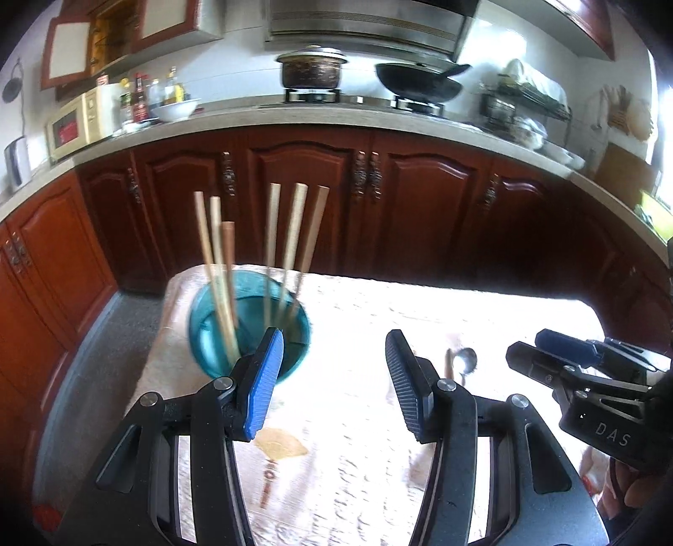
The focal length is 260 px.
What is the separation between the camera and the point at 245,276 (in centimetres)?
26.4

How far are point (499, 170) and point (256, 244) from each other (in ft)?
2.823

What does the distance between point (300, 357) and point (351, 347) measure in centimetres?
14.8

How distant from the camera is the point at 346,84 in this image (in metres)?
0.964

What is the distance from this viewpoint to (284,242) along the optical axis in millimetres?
864

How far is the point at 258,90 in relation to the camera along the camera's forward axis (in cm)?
97.1

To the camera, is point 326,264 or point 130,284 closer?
point 326,264

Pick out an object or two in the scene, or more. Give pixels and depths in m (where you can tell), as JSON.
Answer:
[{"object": "grey floor", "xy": [97, 378]}, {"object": "metal spoon", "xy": [465, 361], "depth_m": 0.334}, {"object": "tabletop", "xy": [358, 319], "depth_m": 0.373}, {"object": "teal-lined cup", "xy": [248, 328], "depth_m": 0.274}]

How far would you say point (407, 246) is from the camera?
2.836 ft

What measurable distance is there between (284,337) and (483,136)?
29.87 inches

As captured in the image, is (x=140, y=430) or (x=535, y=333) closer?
(x=140, y=430)

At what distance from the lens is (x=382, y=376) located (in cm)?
32.6

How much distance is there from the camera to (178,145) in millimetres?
629

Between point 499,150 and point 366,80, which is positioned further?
point 366,80

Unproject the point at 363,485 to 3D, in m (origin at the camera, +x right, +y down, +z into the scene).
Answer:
(0.033, 0.229, 0.211)

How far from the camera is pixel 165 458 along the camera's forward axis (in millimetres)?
50

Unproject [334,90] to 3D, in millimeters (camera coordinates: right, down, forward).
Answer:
(5, -673, 775)

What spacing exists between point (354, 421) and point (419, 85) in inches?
36.50
